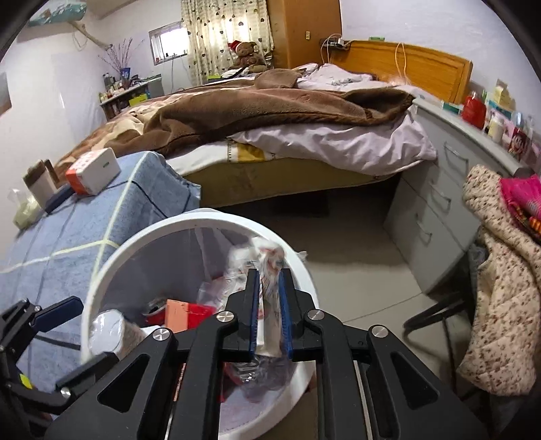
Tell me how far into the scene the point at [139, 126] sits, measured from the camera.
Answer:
28.3 inches.
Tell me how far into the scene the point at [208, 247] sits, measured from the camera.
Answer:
9.7 inches.
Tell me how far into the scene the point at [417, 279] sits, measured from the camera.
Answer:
24.8 inches.
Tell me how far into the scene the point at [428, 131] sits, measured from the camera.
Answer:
17.0 inches.
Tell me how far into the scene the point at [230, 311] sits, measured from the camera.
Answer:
3.1 inches.
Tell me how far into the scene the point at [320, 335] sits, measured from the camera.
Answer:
2.7 inches.
